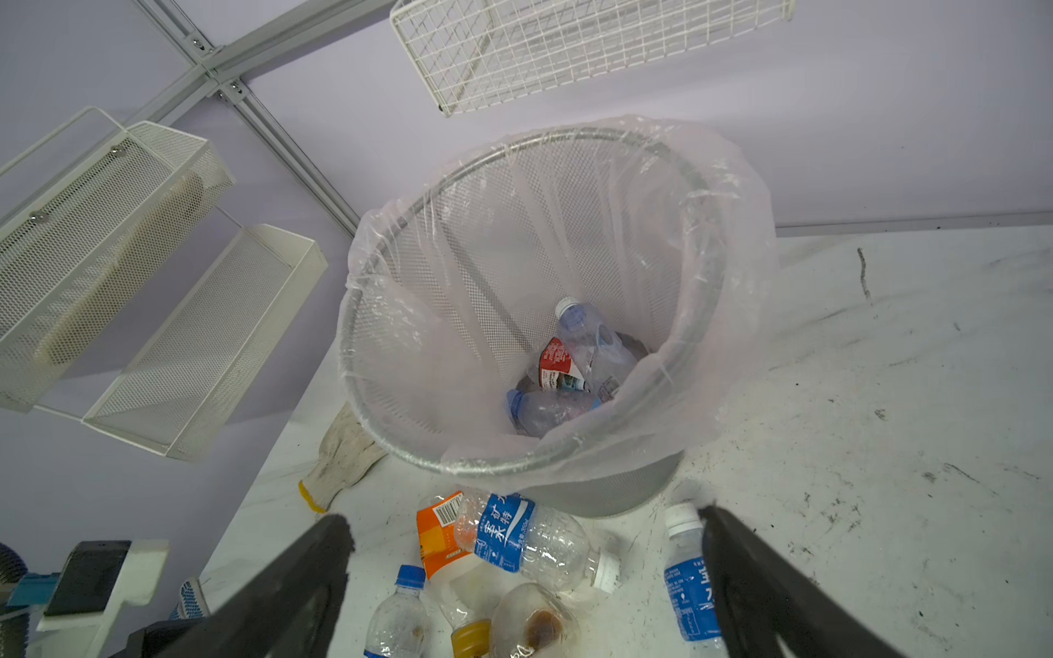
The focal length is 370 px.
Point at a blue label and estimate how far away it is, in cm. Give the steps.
Position in the image: (510, 510)
Edge pixels: (478, 524), (525, 536)
Size in pixels = sqrt((525 - 478)**2 + (536 - 524)**2) = 49 px
Actual size ~ 4.7 cm
Depth = focal length * actual size / size in pixels = 370 * 4.7 / 49 = 35.5 cm
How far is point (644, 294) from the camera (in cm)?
37.1
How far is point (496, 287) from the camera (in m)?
0.408
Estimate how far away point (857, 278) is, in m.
0.430
